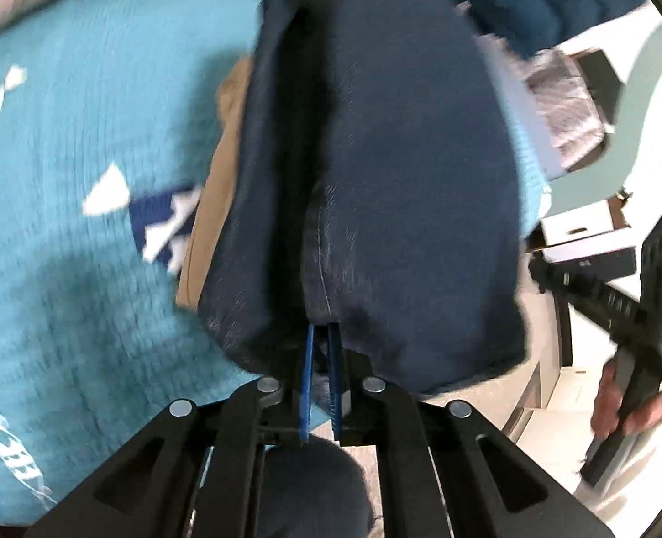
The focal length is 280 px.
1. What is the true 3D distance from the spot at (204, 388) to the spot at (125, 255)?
4.3 inches
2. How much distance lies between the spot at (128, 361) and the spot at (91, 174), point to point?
5.3 inches
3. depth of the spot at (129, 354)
5.8 inches
